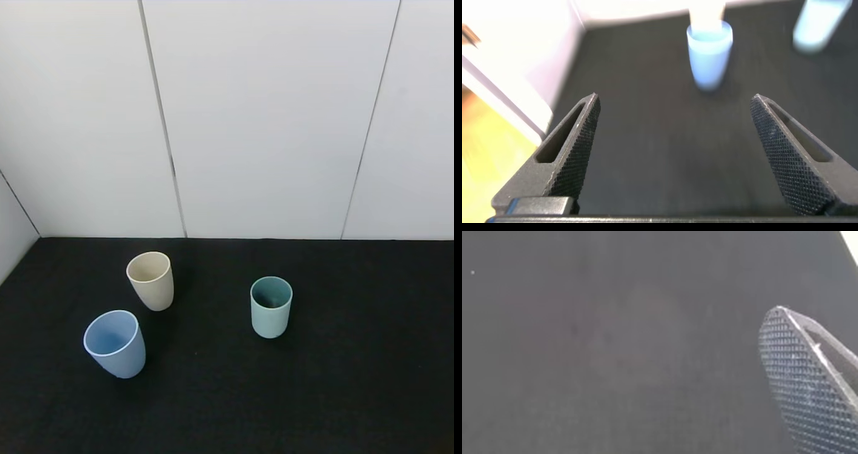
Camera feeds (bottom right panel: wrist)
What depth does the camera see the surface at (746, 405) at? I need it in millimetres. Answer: 370 millimetres.
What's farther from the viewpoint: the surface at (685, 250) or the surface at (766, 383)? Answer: The surface at (685, 250).
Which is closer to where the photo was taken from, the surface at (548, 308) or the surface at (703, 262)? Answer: The surface at (548, 308).
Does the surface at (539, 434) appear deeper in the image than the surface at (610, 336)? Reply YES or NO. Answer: NO.
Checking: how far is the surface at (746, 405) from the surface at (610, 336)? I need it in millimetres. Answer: 109 millimetres.
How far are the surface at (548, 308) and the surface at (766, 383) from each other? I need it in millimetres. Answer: 172 millimetres.
